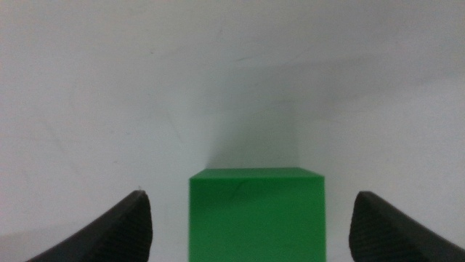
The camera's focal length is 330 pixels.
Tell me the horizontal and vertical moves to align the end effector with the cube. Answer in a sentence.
Correction is 0.2 cm to the right and 0.5 cm up.
